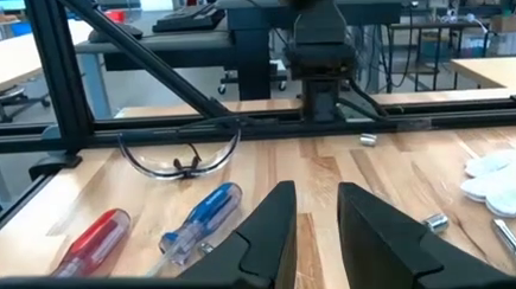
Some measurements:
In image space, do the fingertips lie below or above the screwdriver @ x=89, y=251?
above
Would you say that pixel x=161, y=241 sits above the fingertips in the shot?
no
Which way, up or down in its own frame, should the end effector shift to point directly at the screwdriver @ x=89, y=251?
down
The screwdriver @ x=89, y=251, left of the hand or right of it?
left
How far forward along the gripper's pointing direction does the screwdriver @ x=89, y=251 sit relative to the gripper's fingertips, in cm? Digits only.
16.6
